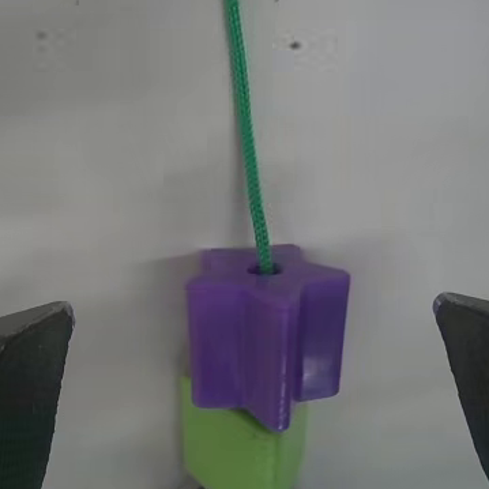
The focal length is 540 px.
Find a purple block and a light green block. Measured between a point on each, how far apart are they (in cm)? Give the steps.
Purple block: at (266, 333), depth ≈ 10.3 cm
Light green block: at (248, 465), depth ≈ 12.1 cm
Offset in the image plane ≈ 3.2 cm
Depth offset = 12.1 − 10.3 = 1.8 cm
Straight-line distance = √(offset in the image plane² + depth offset²) = √(3.2² + 1.8²) = 3.7 cm
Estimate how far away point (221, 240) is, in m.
0.124
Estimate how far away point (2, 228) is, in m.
0.116
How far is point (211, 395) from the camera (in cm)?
11.1
